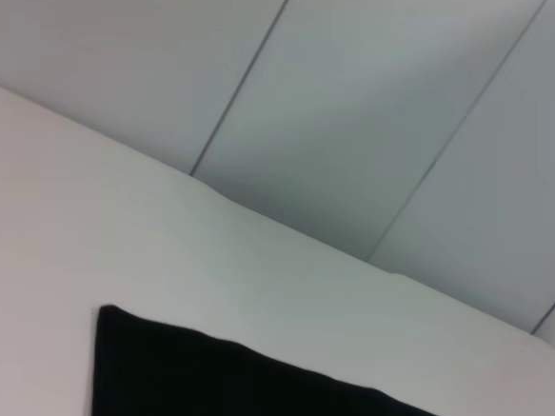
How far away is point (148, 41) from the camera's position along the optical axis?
30.45 inches

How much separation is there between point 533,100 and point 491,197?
177 mm

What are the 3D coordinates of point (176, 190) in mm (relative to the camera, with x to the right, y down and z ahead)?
(-134, -23, 771)

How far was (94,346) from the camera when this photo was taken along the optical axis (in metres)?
0.42

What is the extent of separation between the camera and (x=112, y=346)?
433 millimetres

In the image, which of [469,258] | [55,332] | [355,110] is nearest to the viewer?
[55,332]

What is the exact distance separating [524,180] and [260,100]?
1.652ft

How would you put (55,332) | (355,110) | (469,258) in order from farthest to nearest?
1. (469,258)
2. (355,110)
3. (55,332)

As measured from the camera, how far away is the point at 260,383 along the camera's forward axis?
0.49 metres

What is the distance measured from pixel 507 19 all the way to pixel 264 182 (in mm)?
444

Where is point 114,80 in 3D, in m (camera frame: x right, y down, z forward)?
(-0.218, -0.171, 0.783)

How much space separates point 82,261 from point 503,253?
0.83 metres

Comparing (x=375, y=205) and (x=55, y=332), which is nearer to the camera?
(x=55, y=332)

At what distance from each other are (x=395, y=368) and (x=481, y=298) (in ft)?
1.71

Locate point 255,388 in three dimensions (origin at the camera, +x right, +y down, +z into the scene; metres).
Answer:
(-0.018, 0.151, 0.484)

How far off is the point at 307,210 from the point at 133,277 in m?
0.46

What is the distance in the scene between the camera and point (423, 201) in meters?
1.00

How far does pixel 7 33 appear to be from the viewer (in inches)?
28.60

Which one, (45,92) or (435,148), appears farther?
(435,148)

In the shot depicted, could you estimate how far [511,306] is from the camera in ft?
3.75

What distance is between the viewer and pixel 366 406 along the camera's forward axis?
0.56 m

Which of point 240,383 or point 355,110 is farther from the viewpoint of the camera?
point 355,110

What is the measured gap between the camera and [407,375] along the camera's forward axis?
66.7 centimetres
